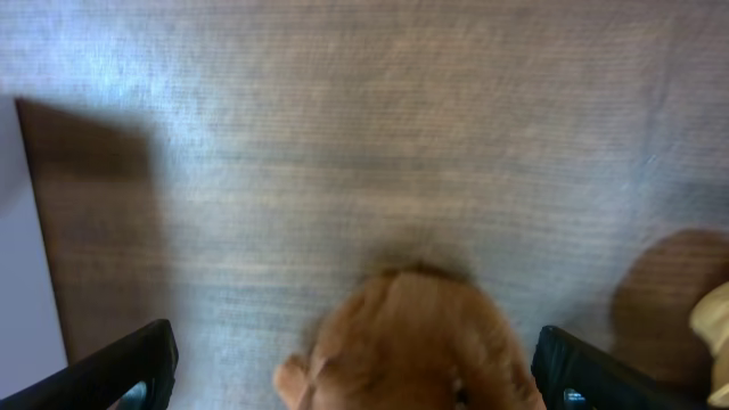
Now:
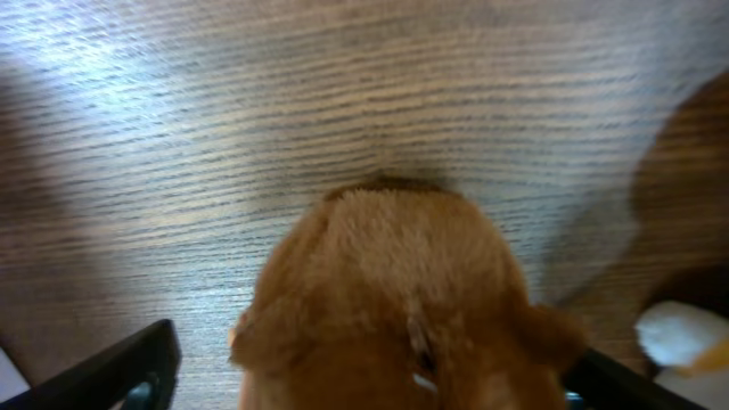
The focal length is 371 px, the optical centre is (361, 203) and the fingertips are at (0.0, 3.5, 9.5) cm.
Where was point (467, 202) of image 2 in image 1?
[484, 294]
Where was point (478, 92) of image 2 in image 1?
[502, 216]
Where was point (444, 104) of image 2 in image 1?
[476, 219]
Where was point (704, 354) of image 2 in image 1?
out of view
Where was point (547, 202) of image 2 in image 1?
[544, 306]
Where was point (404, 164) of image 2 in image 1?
[440, 258]
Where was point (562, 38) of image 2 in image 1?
[564, 192]
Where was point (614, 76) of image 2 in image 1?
[599, 222]
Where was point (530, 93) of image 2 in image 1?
[540, 223]
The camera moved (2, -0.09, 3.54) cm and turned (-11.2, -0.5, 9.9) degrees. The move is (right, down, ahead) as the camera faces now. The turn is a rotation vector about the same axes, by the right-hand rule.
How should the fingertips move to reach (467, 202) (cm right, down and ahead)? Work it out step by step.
Same point in image 1: (484, 294)
Lens distortion: small
With the camera's turn undone = (484, 294) rotated by (11.2, 0.5, -9.9) degrees = (492, 198)
Shift in x = 492 - 467 = 25 px
Pixels from centre = 492 - 361 = 131 px
Depth = (focal length * move right - pixels from centre * move ahead) / shift = (371 * 2 - 131 * 3.54) / 25 = (742 - 463.74) / 25 = 278.26 / 25 = 11.1 cm
Right of the camera = (x - centre x) * depth / focal length = (467 - 361) * 11.1 / 371 = 3.2 cm
Down from the camera = (y - centre y) * depth / focal length = (202 - 203) * 11.1 / 371 = 0.0 cm
Offset = (right, down, depth) - fingertips = (3.2, 0.0, 11.1) - (0.0, 3.5, 9.5) = (3.2, -3.5, 1.6) cm
Between the fingers? no
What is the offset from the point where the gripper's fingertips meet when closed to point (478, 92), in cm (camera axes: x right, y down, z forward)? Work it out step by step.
Same point in image 1: (502, 216)
Lens distortion: small
With the camera's turn undone = (502, 216) rotated by (11.2, 0.5, -9.9) degrees = (502, 118)
Shift in y = 118 - 92 = 26 px
Pixels from centre = 118 - 203 = -85 px
Depth = (focal length * move down - pixels from centre * move ahead) / shift = (371 * (-0.09) - (-85) * 3.54) / 26 = (-33.39 - (-300.9)) / 26 = 267.51 / 26 = 10.3 cm
Right of the camera = (x - centre x) * depth / focal length = (478 - 361) * 10.3 / 371 = 3.2 cm
Down from the camera = (y - centre y) * depth / focal length = (92 - 203) * 10.3 / 371 = -3.1 cm
Offset = (right, down, depth) - fingertips = (3.2, -3.1, 10.3) - (0.0, 3.5, 9.5) = (3.2, -6.6, 0.8) cm
Between the fingers? no
